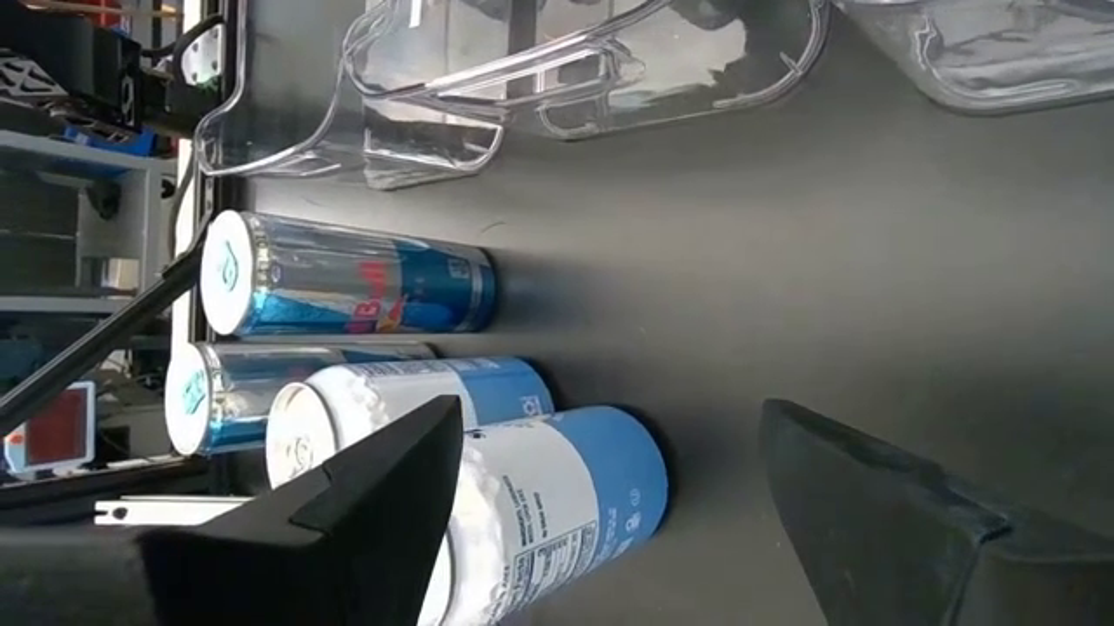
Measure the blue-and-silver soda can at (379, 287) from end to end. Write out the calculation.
Real span ≈ 13.9 cm
Edge pixels: (203, 270), (494, 299)
Span in pixels = √((494 - 203)² + (299 - 270)²) = 292 px
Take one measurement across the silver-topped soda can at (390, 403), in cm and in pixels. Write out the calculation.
Real span ≈ 12.3 cm
Edge pixels: (267, 436), (529, 366)
Span in pixels = √((529 - 267)² + (436 - 366)²) = 271 px
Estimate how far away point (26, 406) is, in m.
0.440
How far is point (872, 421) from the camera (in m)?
0.201
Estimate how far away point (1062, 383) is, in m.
0.168
